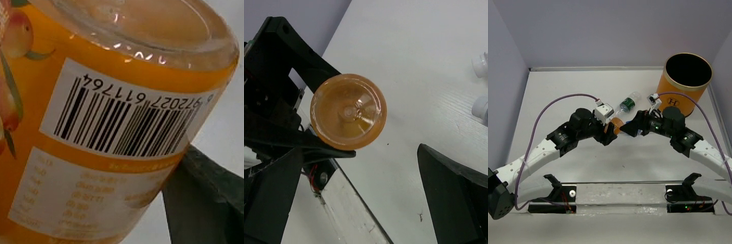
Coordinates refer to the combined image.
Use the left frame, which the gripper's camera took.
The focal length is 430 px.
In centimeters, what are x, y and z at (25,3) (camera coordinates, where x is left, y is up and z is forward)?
(1.9, 2.4, 8.3)

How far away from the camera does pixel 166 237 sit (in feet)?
1.088

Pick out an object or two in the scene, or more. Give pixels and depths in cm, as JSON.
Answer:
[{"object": "orange bottle", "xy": [90, 118], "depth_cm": 8.7}]

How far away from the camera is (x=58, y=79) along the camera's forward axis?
3.27 inches

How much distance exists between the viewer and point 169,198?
132 mm

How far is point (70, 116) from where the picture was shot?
87 millimetres

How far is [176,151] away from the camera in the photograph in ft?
0.342

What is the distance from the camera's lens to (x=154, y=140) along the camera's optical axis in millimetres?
94

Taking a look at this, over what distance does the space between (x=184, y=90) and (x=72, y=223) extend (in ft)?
0.143

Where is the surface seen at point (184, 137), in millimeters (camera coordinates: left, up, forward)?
(-14, -3, 101)

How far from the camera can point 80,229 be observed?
106 millimetres

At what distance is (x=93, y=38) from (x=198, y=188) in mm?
44

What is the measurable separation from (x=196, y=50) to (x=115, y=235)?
0.179 ft

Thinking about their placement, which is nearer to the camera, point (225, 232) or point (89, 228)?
point (225, 232)

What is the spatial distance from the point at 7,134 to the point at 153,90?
35mm

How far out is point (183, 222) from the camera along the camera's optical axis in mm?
116
